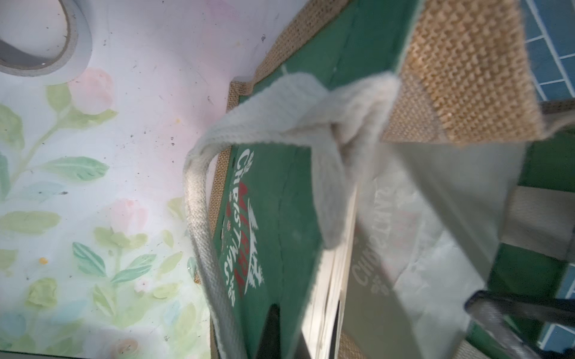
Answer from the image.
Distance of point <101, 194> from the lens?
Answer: It's about 22.9 cm away.
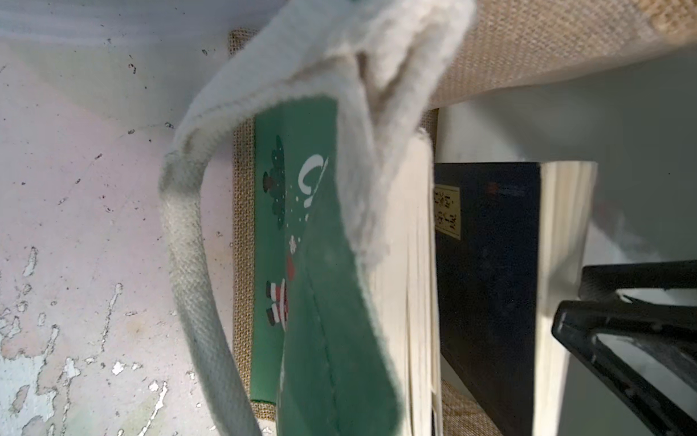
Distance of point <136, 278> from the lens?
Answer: It's about 24.6 cm away.
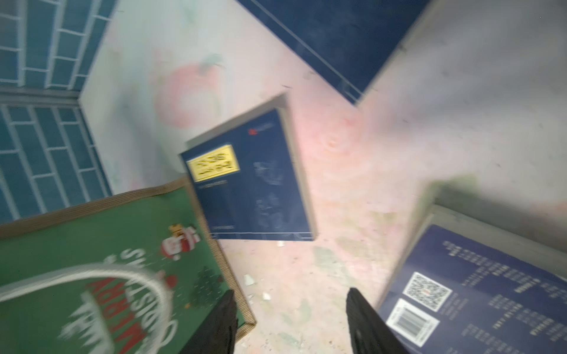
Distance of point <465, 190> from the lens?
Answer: It's about 13.4 cm away.
